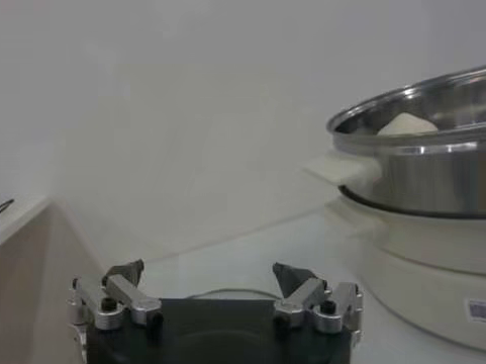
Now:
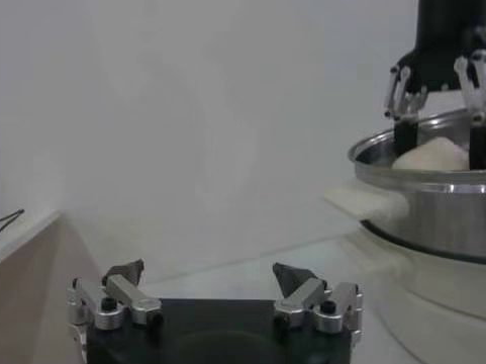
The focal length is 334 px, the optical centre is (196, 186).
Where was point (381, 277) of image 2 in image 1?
[362, 242]
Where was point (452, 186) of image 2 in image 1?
[422, 148]
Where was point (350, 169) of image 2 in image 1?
[328, 141]
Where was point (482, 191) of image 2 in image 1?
[449, 151]
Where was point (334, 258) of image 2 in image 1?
[321, 229]
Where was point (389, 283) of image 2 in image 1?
[369, 247]
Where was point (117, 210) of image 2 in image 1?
[107, 195]
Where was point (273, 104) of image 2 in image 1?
[255, 81]
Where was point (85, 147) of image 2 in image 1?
[70, 133]
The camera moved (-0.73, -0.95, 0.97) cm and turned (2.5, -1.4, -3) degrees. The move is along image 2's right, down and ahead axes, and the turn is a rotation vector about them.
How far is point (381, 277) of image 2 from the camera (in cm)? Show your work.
Same point in image 1: (362, 242)
Lens distortion: small
With the camera's turn undone = (362, 242) rotated by (-2.5, 1.4, 3) degrees = (370, 267)
Shift in x = 370 - 381 = -11 px
Pixels from centre = 370 - 196 = 174 px
Depth = (focal length * move right - pixels from centre * move ahead) / shift = (334 * (-0.73) - 174 * 0.97) / (-11) = (-243.82 - 168.78) / (-11) = -412.6 / (-11) = 37.5 cm
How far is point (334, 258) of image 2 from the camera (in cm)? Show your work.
Same point in image 1: (321, 229)
Lens distortion: small
With the camera's turn undone = (321, 229) rotated by (-2.5, 1.4, 3) degrees = (328, 251)
Shift in y = 251 - 258 = -7 px, too small to triangulate
Estimated depth: about 59.0 cm
